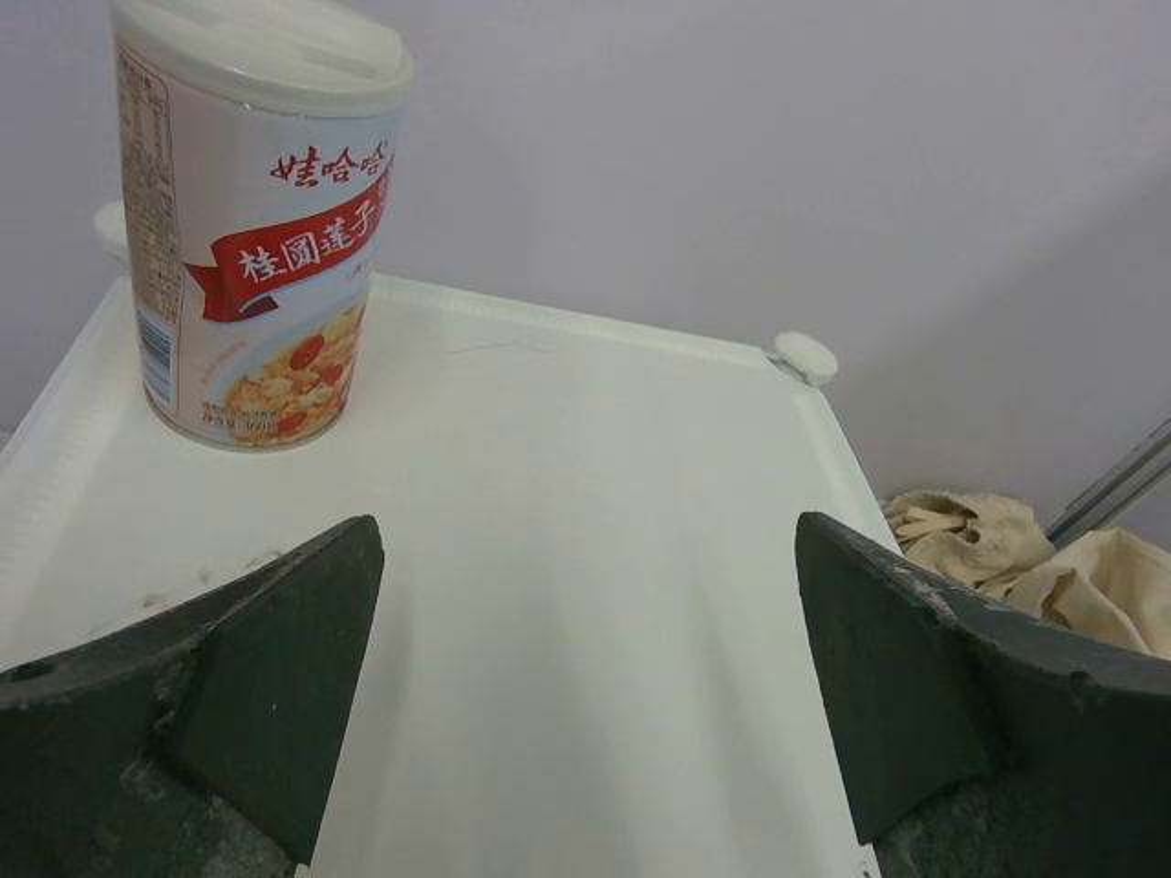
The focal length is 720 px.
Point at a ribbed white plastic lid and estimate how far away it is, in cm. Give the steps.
Pixel: (286, 55)
Edges: (145, 58), (410, 58)
Apparent span = 410 − 145 = 265 px
Physical span ≈ 6.0 cm
Depth = focal length × physical span / apparent span = 720 × 6.0 / 265 = 16.3 cm
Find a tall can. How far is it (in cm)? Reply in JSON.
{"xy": [258, 105], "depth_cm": 15.6}
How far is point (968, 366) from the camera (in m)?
0.61
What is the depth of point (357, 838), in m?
0.16
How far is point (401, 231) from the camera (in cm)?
44.7
